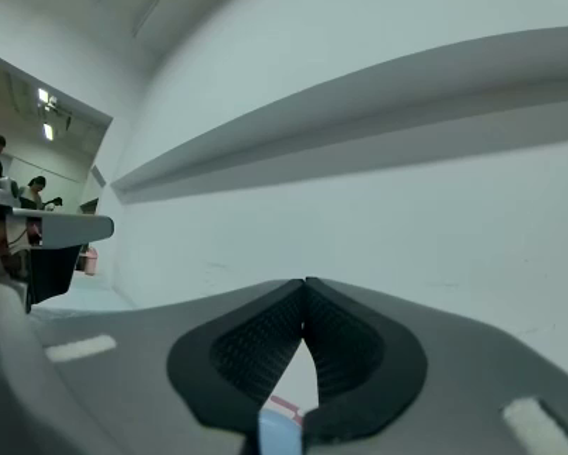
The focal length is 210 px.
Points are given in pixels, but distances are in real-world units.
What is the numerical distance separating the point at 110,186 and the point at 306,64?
2.054 metres

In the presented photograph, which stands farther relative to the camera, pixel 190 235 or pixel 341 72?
pixel 190 235

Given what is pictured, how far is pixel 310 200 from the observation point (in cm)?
53.6

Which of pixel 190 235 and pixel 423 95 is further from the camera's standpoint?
pixel 190 235

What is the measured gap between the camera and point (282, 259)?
56.5cm

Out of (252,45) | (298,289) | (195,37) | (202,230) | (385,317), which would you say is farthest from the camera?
(195,37)

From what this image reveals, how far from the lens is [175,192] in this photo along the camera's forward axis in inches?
40.75

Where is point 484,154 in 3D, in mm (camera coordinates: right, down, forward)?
(395, -121, 296)

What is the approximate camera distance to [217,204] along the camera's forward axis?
0.780 meters

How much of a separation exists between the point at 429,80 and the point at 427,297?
16.96 inches

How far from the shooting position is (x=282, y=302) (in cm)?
9.7

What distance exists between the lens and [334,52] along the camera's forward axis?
34.9cm

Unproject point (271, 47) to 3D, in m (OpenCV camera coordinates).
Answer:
(-0.052, -0.542, 0.498)

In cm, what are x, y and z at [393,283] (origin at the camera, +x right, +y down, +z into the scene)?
(21.2, 11.9, 39.4)

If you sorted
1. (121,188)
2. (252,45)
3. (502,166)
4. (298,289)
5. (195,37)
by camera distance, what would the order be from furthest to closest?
(121,188)
(195,37)
(252,45)
(502,166)
(298,289)

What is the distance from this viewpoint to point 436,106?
13.93 inches

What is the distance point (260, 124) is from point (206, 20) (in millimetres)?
1558

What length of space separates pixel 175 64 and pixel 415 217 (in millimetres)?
1868

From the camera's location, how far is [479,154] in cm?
30.1

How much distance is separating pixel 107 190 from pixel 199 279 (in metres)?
1.607

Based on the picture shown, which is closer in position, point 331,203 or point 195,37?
point 331,203

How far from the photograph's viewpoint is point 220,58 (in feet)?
2.336

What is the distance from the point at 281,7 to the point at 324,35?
39.8 centimetres
